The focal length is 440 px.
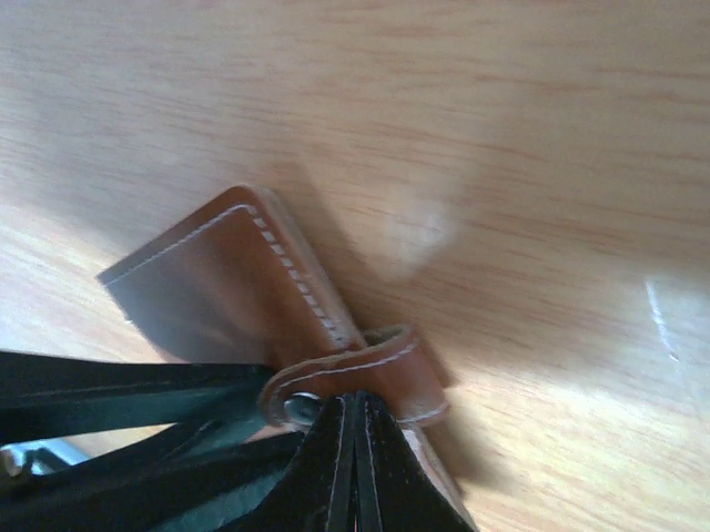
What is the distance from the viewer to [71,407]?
80mm

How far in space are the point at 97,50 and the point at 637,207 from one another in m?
0.110

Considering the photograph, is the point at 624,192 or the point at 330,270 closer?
the point at 624,192

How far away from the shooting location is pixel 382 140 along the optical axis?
7.4 centimetres

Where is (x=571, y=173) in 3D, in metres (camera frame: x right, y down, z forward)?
(0.032, -0.013, 0.063)

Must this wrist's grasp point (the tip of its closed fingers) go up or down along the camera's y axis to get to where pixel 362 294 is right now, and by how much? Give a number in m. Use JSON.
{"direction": "up", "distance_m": 0.027}

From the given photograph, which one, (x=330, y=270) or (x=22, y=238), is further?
(x=22, y=238)

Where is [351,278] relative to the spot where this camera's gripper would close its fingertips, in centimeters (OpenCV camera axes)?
(-0.1, -3.0, 0.0)

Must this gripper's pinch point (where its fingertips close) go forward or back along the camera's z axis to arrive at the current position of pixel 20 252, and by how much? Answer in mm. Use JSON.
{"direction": "forward", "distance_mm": 84}

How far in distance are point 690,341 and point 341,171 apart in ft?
0.210

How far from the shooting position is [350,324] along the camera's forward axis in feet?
0.296

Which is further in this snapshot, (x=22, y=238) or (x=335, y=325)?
(x=22, y=238)

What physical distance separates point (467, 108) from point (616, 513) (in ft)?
0.307

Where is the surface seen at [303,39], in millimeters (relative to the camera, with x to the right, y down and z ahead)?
(-8, -37, 71)

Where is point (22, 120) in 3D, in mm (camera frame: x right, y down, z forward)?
(-95, -41, 125)

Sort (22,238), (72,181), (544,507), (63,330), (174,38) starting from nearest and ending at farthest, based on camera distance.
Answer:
1. (174,38)
2. (544,507)
3. (72,181)
4. (22,238)
5. (63,330)

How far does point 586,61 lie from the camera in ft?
0.180

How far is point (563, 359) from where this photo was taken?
0.080m

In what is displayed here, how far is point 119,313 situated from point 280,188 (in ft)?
0.360

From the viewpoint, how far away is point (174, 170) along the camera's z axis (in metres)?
0.104

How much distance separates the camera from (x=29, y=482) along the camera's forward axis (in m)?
0.069

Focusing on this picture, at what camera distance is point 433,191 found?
0.075 m

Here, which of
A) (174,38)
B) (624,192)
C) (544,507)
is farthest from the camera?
(544,507)

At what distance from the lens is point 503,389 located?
0.092m

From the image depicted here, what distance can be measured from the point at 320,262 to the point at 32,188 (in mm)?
113

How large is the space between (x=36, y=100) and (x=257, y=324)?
0.088m

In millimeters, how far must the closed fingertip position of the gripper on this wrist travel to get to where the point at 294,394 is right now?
14
